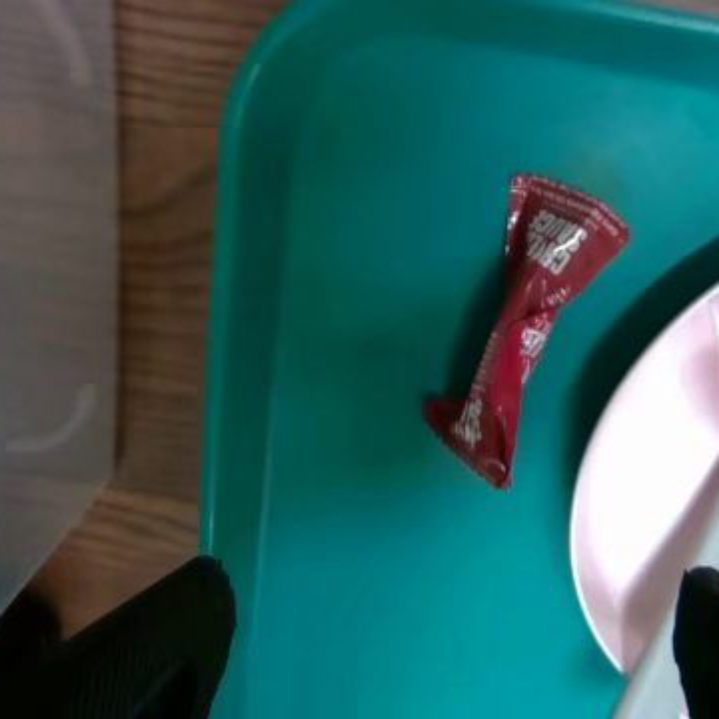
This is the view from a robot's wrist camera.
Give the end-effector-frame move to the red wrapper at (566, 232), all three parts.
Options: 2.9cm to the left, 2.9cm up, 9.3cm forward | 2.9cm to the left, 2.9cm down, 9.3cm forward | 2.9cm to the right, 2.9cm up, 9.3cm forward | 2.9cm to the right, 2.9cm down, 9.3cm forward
2.9cm to the right, 2.9cm up, 9.3cm forward
